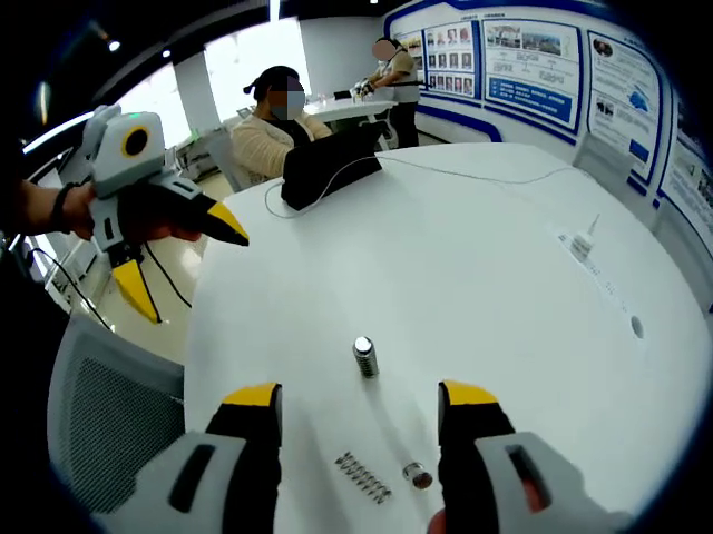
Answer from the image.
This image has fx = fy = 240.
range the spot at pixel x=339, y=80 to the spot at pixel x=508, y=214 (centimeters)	439
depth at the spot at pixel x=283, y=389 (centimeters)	20
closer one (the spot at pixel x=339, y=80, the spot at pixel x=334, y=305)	spot at pixel x=334, y=305
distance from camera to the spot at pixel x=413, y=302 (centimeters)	25
